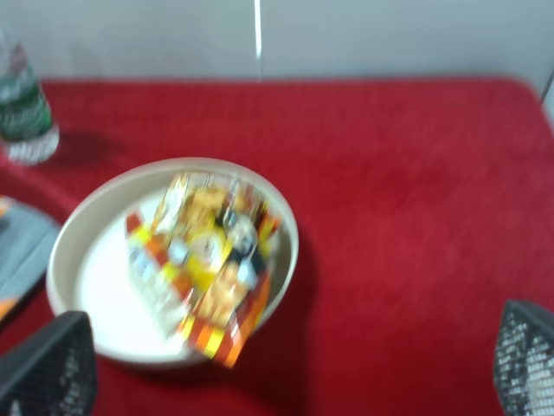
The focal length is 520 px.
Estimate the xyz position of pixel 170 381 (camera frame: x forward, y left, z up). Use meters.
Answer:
(0.404, 0.081, -0.131)

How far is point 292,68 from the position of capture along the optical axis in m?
0.69

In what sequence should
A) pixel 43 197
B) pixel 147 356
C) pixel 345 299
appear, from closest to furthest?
1. pixel 147 356
2. pixel 345 299
3. pixel 43 197

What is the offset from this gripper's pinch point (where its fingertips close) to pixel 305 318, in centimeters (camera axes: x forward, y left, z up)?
(32.0, -2.0, -6.0)

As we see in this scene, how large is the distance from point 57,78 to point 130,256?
40.0 centimetres

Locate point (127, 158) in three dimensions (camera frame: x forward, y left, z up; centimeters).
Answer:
(58.0, 16.4, 5.9)

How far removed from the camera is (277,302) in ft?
1.35

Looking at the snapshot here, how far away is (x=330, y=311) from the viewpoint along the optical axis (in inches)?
17.47

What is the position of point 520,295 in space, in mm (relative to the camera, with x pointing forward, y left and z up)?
(451, -209, -72)

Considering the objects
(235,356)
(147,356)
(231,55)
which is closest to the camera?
(235,356)

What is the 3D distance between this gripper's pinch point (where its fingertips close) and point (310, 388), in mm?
298

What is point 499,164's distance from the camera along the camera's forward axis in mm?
564

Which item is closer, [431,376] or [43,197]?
[431,376]

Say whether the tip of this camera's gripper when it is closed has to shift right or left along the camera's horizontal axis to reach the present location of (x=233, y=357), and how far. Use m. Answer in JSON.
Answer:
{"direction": "left", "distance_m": 0.032}

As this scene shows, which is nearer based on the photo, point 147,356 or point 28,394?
point 28,394

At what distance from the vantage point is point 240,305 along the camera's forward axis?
0.35 metres

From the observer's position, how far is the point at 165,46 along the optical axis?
665 millimetres

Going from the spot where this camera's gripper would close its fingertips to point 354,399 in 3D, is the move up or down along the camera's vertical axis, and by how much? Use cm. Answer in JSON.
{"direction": "down", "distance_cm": 10.9}

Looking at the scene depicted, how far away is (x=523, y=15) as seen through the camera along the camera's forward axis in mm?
640

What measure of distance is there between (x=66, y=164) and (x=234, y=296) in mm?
315

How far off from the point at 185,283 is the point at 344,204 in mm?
203

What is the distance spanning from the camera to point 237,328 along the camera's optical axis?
344 mm

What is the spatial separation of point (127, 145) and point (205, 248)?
0.710 ft

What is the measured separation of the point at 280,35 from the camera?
0.65 metres

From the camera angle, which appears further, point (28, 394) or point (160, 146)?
point (160, 146)

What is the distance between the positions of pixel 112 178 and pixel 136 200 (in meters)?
0.06

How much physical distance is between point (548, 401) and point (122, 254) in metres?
0.42
